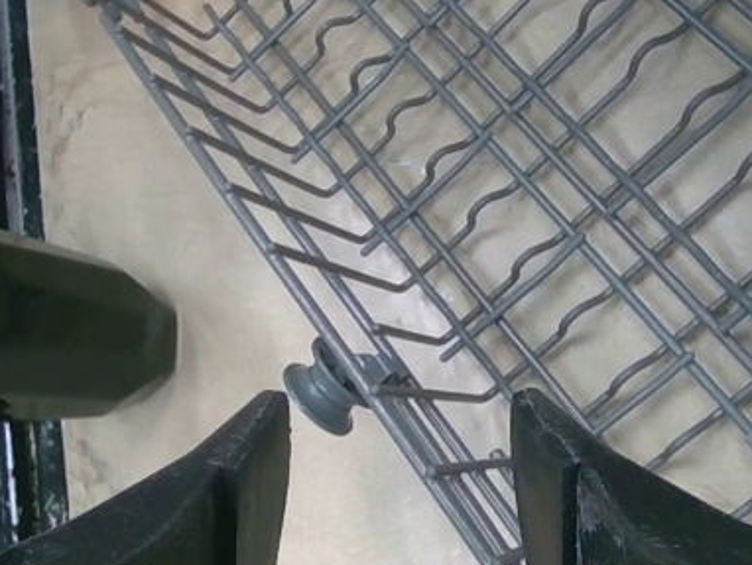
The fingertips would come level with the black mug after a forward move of 0.104 meters.
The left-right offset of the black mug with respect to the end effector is 0.148 meters left.
